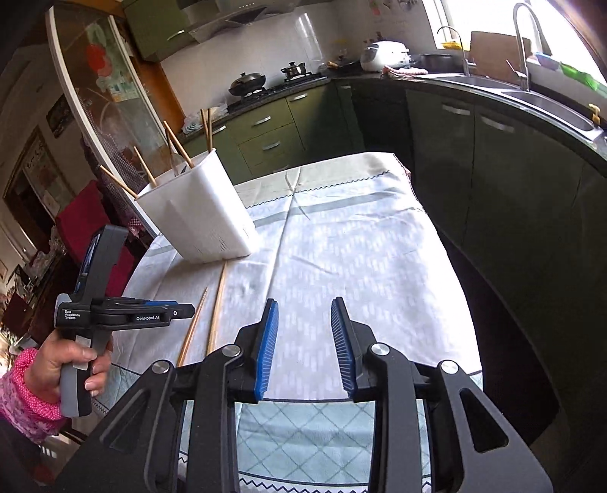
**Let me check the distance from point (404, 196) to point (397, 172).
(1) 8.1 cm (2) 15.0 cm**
(1)

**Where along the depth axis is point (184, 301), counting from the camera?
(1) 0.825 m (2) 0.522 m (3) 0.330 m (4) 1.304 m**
(3)

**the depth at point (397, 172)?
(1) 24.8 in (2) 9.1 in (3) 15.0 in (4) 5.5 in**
(3)

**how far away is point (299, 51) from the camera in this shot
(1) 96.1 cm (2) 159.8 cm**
(2)

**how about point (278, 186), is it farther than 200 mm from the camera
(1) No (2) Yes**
(2)

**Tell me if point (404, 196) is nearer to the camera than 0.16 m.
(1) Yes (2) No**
(2)

